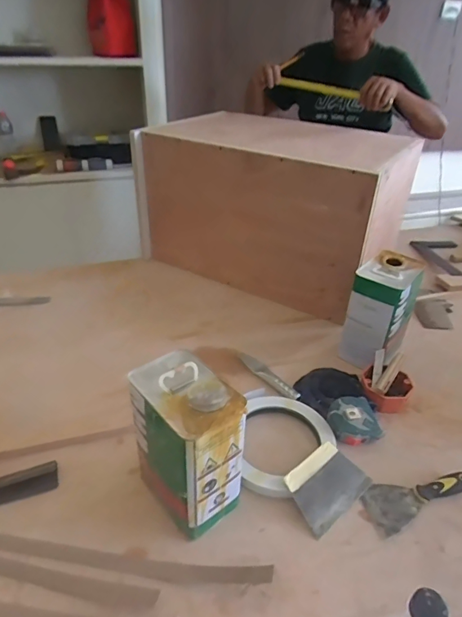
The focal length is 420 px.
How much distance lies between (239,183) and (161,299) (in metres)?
0.375

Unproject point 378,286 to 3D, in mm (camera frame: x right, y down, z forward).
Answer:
(300, -44, 850)

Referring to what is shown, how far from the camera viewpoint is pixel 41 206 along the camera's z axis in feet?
5.936

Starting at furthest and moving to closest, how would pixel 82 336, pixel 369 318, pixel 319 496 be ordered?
1. pixel 82 336
2. pixel 369 318
3. pixel 319 496

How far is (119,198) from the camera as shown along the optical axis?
1.796m

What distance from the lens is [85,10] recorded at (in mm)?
1840

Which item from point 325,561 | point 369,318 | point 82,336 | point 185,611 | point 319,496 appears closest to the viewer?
point 185,611

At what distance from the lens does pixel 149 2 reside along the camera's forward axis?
172.1 centimetres

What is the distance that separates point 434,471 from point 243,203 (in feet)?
2.408

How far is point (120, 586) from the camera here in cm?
57.1

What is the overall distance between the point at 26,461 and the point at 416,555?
64.6 centimetres

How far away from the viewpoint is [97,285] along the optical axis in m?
1.187

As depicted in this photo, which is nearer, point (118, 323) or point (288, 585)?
point (288, 585)

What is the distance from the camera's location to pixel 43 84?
1919 mm

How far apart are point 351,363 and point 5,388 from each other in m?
0.767

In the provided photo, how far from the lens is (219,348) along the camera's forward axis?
1003 mm

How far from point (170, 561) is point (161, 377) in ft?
0.886

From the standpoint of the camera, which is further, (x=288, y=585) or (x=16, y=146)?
(x=16, y=146)

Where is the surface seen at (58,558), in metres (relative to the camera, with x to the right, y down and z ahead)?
(-0.249, 0.360, 0.603)

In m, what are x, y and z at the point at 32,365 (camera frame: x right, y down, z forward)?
(-0.459, 0.132, 0.964)

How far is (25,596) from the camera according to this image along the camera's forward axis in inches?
21.97

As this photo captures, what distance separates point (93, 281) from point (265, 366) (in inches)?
23.46

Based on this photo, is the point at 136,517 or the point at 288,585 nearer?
the point at 288,585
